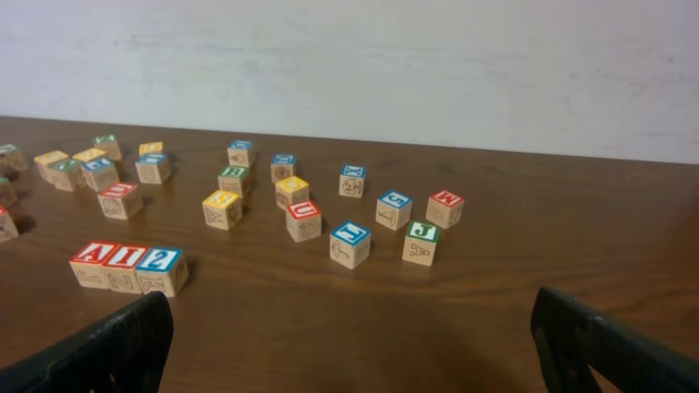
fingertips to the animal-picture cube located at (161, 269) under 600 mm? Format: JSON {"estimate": true}
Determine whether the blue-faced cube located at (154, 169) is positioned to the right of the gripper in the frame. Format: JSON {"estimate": false}
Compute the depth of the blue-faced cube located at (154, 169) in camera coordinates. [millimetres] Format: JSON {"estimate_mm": 459}
